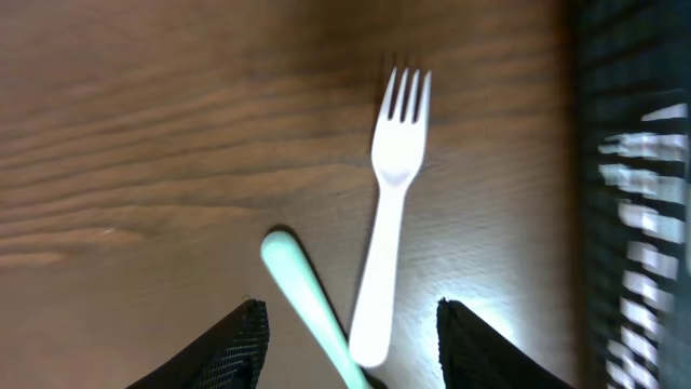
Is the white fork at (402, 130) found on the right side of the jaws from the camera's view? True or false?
true
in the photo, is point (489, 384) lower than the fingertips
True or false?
True.
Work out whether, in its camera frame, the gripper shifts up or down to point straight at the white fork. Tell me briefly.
Up from the camera's view.
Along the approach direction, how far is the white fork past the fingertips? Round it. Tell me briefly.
I'd say 10 cm.
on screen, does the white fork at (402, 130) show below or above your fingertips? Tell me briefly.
The white fork at (402, 130) appears above the fingertips in the shot.
